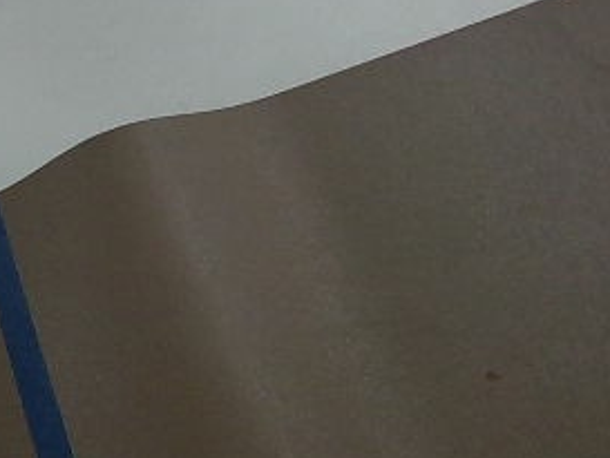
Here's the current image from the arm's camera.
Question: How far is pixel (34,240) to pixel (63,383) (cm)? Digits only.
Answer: 5.1

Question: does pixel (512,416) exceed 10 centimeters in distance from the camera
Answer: yes

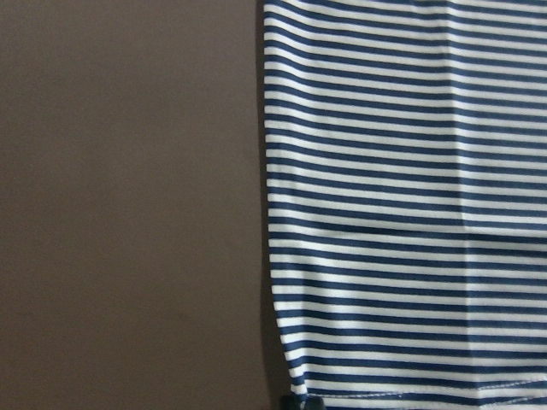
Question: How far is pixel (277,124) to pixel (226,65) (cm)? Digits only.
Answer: 3.4

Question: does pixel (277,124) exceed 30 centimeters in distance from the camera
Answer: no

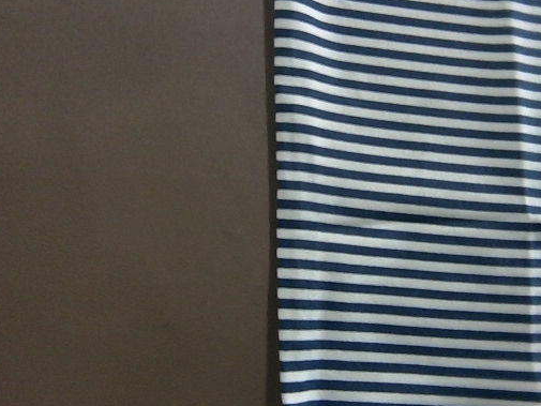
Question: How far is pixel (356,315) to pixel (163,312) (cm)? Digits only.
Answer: 6.2

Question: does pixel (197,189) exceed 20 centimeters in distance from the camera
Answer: no

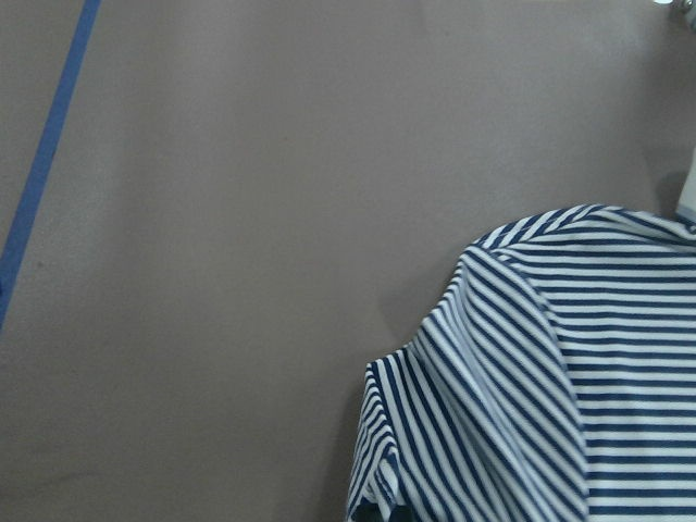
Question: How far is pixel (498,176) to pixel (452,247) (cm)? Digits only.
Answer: 5.1

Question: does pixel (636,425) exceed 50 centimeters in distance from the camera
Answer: no

